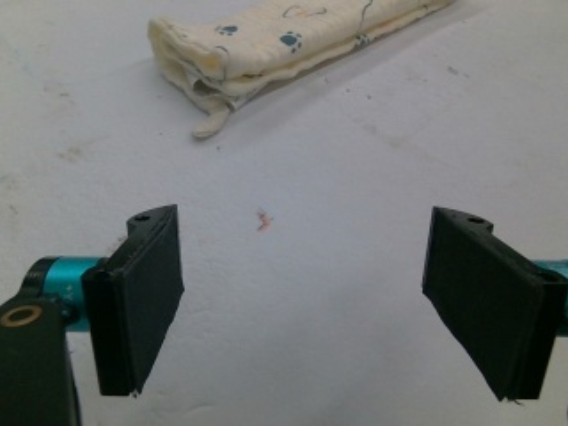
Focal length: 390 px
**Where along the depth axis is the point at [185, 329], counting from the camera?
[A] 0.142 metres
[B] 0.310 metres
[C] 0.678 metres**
[A]

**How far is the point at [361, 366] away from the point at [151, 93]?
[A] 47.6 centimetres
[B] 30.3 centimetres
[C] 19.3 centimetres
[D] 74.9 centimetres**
[C]

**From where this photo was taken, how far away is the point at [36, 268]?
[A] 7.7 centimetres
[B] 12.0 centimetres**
[A]

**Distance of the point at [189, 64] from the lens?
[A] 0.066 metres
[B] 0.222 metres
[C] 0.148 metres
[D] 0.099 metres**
[B]

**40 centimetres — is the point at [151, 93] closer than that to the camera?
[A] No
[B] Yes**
[B]

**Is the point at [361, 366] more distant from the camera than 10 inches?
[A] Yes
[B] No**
[B]

